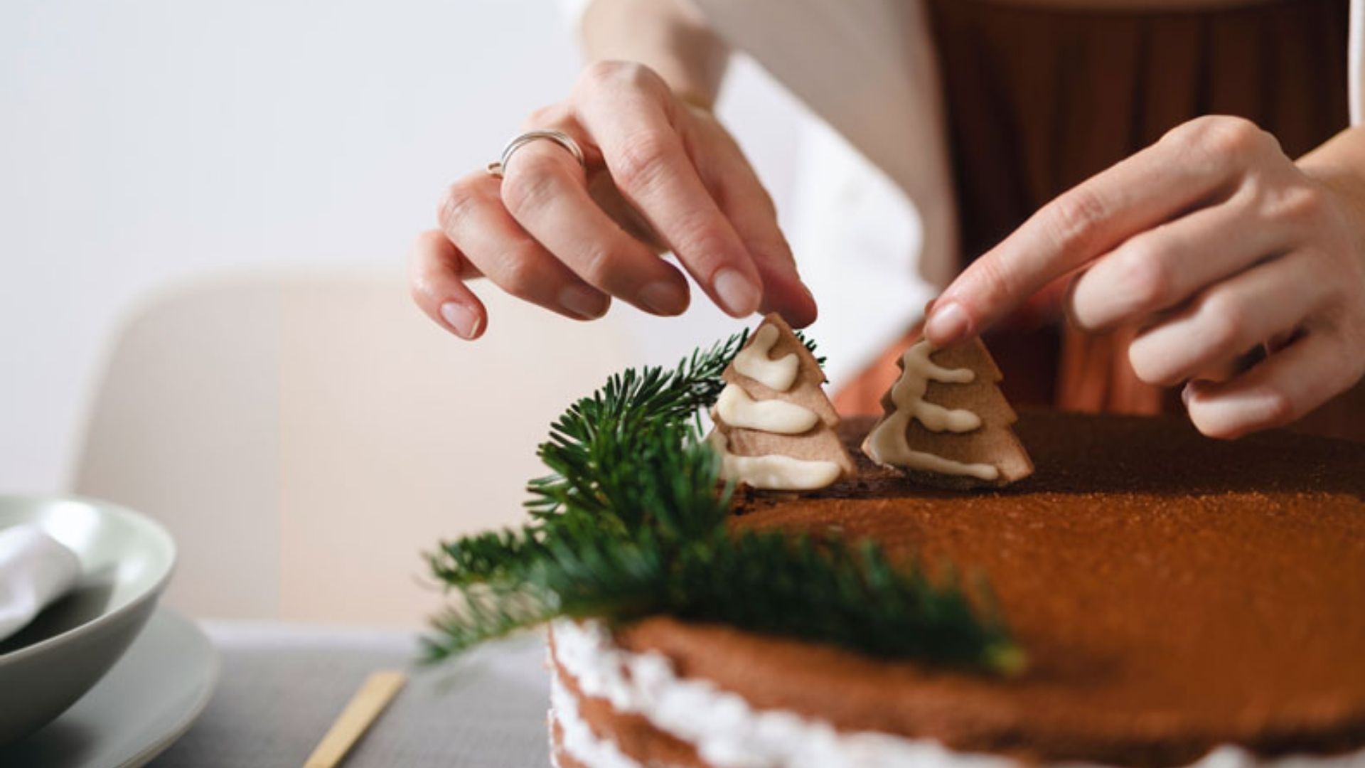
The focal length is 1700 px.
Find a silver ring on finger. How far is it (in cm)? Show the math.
Position in the image: (527, 139)
Opposite edges: (489, 163), (578, 142)
Span in pixels = √((578 - 489)² + (163 - 142)²) = 91 px
True span ≈ 2.3 cm
Depth = focal length · true span / span in pixels = 1700 · 2.3 / 91 = 43.0 cm
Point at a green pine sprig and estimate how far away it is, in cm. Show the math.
Position in the image: (687, 547)
Opposite edges: (445, 542), (1007, 628)
Span in pixels = √((1007 - 445)² + (628 - 542)²) = 569 px
True span ≈ 10.2 cm
Depth = focal length · true span / span in pixels = 1700 · 10.2 / 569 = 30.5 cm
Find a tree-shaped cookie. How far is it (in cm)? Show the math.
Position in the image: (777, 416)
Opposite edges: (763, 318), (793, 489)
Span in pixels = √((793 - 763)² + (489 - 318)²) = 174 px
True span ≈ 3.7 cm
Depth = focal length · true span / span in pixels = 1700 · 3.7 / 174 = 36.1 cm
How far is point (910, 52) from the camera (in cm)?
57.2
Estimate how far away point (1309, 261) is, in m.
0.362
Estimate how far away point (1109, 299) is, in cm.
35.5
